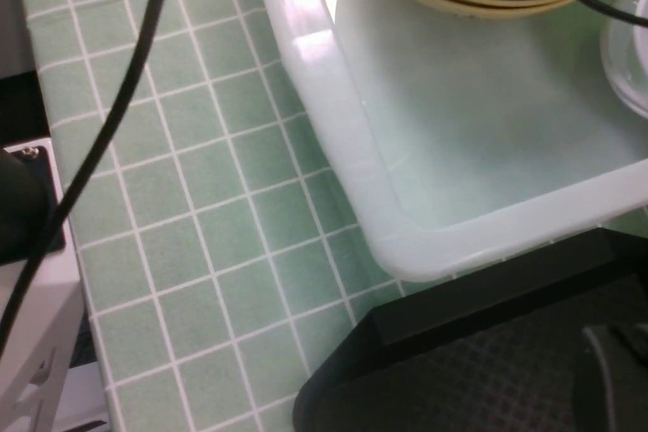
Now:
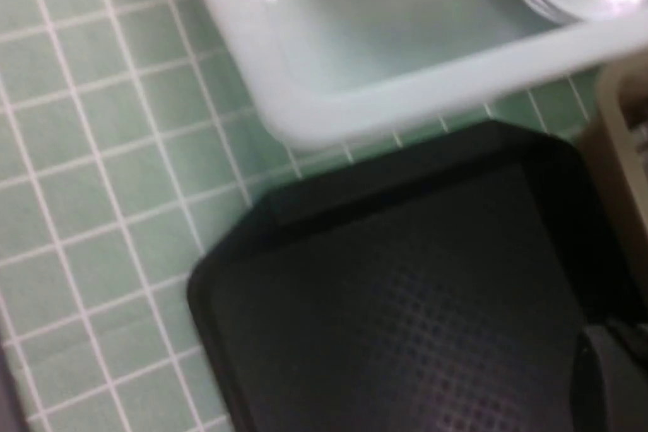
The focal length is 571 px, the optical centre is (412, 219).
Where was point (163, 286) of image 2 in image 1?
[270, 407]
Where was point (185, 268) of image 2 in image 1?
[292, 389]
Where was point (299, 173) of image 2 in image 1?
[402, 290]
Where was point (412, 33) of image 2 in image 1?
[512, 143]
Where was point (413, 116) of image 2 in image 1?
[524, 244]
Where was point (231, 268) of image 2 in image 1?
[335, 388]
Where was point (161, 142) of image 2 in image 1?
[272, 261]
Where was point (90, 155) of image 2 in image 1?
[207, 275]
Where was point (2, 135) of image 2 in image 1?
[130, 258]
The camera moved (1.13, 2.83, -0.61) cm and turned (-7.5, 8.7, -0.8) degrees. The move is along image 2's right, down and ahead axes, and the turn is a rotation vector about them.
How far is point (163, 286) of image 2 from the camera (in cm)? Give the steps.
Match in image 1: (270, 407)
Lens distortion: small
With the camera's turn undone = (270, 407) rotated by (7.5, -8.7, 0.8) degrees = (178, 332)
Disparity in y = 332 - 286 = 46 px
Pixels from centre = 332 - 219 = 113 px
Depth = (focal length × move down - pixels from centre × move ahead) / disparity = (571 × 2.83 - 113 × (-0.61)) / 46 = (1615.93 - (-68.93)) / 46 = 1684.86 / 46 = 36.6 cm
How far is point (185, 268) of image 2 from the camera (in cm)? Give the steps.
Match in image 1: (292, 389)
Lens distortion: small
With the camera's turn undone = (292, 389) rotated by (7.5, -8.7, 0.8) degrees = (201, 313)
Disparity in y = 313 - 268 = 45 px
Pixels from centre = 313 - 219 = 94 px
Depth = (focal length × move down - pixels from centre × move ahead) / disparity = (571 × 2.83 - 94 × (-0.61)) / 45 = (1615.93 - (-57.34)) / 45 = 1673.27 / 45 = 37.2 cm
